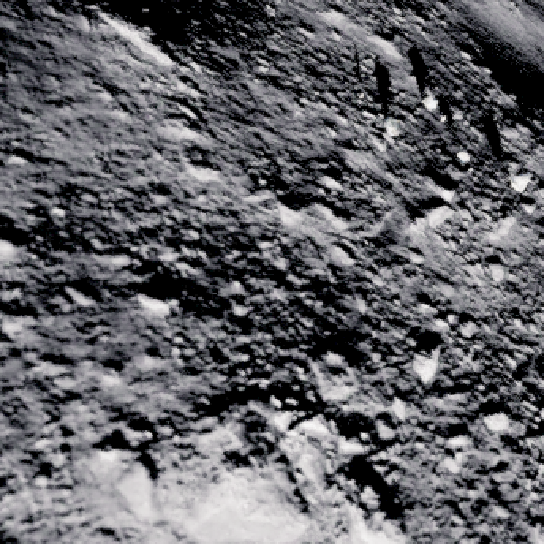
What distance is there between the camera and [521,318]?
38.0 inches

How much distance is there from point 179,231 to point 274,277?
0.49 ft

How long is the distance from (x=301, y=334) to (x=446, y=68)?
3.35 feet

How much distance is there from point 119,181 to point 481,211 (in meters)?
0.77

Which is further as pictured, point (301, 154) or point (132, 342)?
point (301, 154)

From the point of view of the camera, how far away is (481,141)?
1240 mm

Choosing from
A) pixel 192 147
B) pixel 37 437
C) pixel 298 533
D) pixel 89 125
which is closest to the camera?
pixel 37 437

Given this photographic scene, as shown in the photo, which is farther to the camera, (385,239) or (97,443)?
(385,239)

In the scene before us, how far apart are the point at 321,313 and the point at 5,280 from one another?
0.39 meters

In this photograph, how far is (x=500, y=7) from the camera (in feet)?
6.28

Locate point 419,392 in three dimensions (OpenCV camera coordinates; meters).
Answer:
(0.23, 0.18, 0.78)

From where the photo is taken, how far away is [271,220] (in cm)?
80

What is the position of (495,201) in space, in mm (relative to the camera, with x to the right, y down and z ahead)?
(536, -168, 1131)

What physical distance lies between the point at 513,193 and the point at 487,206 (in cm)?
15

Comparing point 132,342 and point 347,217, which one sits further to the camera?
point 347,217

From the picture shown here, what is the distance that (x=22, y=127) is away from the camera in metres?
0.71

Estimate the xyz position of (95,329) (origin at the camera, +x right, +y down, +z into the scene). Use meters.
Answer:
(-0.19, 0.06, 0.64)

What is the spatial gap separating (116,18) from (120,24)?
0.01 metres

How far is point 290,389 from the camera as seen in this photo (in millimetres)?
698

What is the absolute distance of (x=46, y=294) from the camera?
63 cm

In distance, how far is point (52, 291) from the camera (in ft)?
2.09

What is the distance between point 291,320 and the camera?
0.74 metres

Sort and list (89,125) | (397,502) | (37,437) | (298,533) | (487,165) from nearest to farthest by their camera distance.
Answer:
(37,437) → (298,533) → (397,502) → (89,125) → (487,165)
